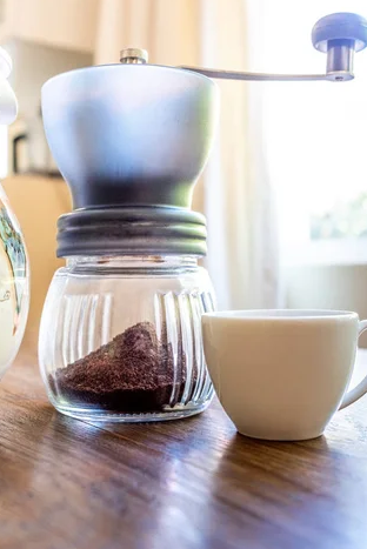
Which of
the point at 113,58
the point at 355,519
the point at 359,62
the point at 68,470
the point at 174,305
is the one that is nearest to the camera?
the point at 355,519

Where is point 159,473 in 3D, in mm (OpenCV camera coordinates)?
(-13, 103, 334)

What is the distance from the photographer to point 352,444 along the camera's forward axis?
0.39m

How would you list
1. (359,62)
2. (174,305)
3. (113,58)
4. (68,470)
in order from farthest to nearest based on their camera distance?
(113,58) > (359,62) > (174,305) > (68,470)

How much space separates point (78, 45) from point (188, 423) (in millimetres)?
1781

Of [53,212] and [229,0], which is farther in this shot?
[53,212]

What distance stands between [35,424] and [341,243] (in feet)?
3.56

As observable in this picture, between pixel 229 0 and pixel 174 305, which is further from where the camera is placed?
pixel 229 0

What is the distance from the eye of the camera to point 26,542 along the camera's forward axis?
0.82ft

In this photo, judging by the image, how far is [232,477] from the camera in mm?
326

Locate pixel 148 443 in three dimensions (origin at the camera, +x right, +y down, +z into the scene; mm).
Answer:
(-21, 103, 390)

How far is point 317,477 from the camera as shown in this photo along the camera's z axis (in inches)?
12.9

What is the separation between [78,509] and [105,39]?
1747mm

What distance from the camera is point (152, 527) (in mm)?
263

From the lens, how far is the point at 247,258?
1.42 metres

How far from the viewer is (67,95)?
1.64ft

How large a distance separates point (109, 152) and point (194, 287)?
127 millimetres

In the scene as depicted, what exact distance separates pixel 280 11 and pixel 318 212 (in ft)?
1.48

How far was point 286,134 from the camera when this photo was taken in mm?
1372

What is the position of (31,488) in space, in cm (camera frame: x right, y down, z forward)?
(-7, 10, 31)

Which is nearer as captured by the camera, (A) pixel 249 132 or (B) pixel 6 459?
(B) pixel 6 459

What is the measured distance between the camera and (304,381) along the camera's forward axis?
15.1 inches

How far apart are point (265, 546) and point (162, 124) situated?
1.12ft
